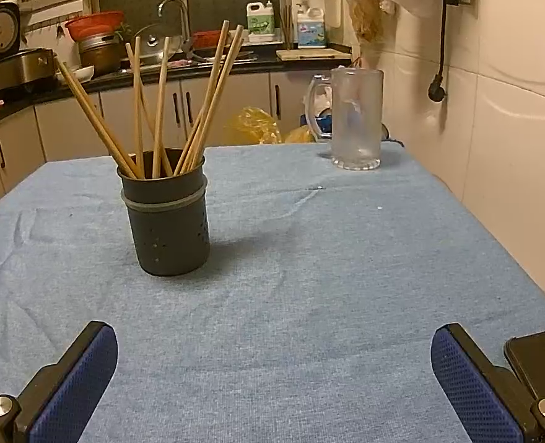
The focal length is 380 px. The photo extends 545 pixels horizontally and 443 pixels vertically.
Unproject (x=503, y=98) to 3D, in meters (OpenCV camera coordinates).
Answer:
(0.371, -0.195, 0.506)

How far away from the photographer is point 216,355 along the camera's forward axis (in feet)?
0.858

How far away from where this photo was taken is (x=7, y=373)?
229 millimetres

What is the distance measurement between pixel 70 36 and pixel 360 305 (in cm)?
201.3

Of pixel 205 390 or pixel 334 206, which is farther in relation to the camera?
pixel 334 206

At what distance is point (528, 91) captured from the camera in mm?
440

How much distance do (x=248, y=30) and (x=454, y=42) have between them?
4.980ft

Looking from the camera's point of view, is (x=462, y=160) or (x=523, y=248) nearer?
(x=523, y=248)

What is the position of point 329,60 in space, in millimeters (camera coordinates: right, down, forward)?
(230, -646, 1424)

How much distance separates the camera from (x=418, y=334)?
0.876 feet

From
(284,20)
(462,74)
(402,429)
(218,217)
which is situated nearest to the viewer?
(402,429)

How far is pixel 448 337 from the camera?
0.097 m

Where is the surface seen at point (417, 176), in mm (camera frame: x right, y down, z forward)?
(218, -68, 543)

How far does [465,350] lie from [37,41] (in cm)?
242.7

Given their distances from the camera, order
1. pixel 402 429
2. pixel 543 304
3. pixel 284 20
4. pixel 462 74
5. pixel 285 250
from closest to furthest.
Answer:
pixel 402 429, pixel 543 304, pixel 285 250, pixel 462 74, pixel 284 20

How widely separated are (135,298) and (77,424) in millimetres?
254

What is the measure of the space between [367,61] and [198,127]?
107.9cm

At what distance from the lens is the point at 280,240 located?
0.399m

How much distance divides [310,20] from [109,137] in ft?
5.563

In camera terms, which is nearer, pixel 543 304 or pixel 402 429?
pixel 402 429

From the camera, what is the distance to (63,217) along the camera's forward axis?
46.2 cm

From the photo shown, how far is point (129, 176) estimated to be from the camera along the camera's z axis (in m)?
0.326

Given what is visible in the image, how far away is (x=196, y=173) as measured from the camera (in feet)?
1.058
